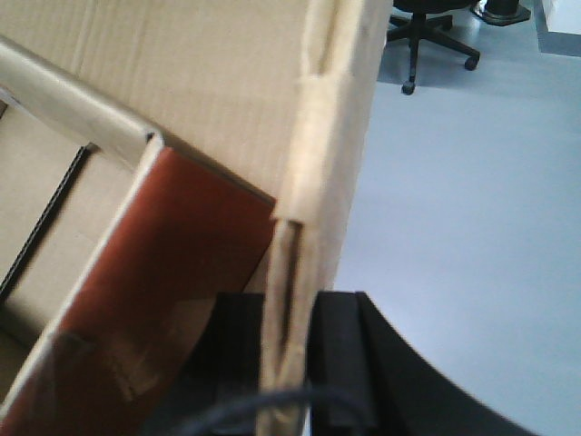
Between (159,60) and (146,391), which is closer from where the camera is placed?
(146,391)

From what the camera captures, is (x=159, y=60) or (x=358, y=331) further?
(x=159, y=60)

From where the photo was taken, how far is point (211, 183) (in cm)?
15.3

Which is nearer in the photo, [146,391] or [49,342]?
[49,342]

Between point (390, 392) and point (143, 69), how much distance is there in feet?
0.846

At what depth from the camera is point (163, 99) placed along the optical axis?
272 millimetres

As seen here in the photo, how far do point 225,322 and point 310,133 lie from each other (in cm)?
4.7

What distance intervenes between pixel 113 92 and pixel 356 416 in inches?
10.24

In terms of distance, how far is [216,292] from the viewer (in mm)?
178

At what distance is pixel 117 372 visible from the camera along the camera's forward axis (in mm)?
149

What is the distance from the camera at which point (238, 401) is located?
0.253 feet

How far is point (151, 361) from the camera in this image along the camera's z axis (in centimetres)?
16.0

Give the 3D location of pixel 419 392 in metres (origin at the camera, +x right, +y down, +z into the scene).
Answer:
(0.021, 0.031, 0.073)

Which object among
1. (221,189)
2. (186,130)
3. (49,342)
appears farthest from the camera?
(186,130)

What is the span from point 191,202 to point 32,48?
22.2 cm

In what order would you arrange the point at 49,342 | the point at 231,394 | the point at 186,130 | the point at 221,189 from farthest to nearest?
1. the point at 186,130
2. the point at 221,189
3. the point at 49,342
4. the point at 231,394

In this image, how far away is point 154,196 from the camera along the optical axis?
139mm

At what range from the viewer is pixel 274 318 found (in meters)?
0.094

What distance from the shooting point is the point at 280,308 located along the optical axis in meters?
0.096

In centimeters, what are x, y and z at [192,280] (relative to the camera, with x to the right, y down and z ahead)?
(-3.6, 2.8, 16.4)

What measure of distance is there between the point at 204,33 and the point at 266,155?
0.309ft

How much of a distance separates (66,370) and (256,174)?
0.434 feet

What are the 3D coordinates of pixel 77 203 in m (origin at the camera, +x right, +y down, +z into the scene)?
(-0.131, 0.000, 0.277)
